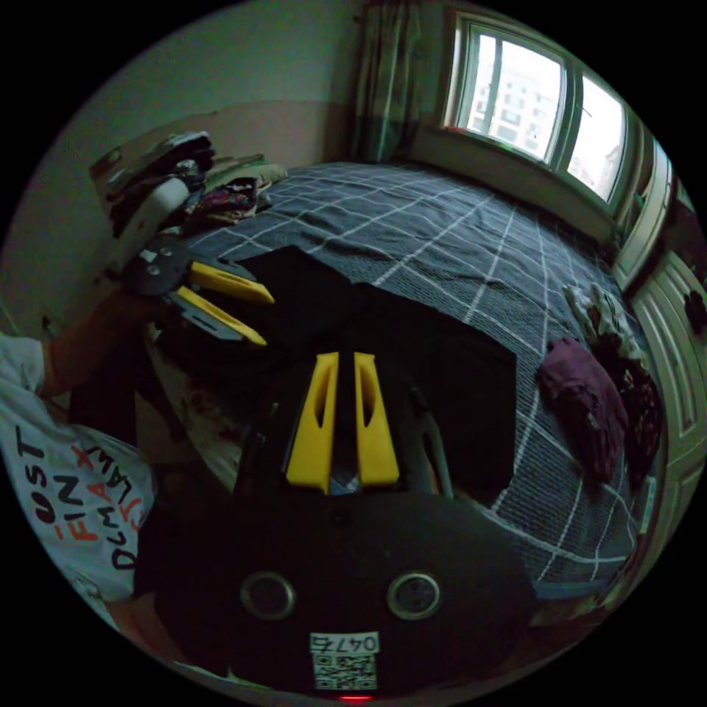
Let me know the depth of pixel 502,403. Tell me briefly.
The image puts pixel 502,403 at a depth of 31.7 centimetres.
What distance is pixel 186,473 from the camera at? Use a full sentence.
In this image, the depth of pixel 186,473 is roughly 26.1 centimetres.
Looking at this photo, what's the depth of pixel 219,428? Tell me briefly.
The image puts pixel 219,428 at a depth of 30.0 centimetres.
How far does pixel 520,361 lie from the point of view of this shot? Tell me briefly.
Pixel 520,361 sits 38.9 centimetres from the camera.
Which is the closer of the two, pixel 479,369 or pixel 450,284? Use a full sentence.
Measured from the camera, the closer of pixel 479,369 and pixel 450,284 is pixel 479,369.
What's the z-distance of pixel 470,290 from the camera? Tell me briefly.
In camera coordinates, pixel 470,290 has a depth of 50.8 centimetres.
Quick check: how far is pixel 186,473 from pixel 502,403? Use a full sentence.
The vector from pixel 186,473 to pixel 502,403 has a length of 58.5 centimetres.
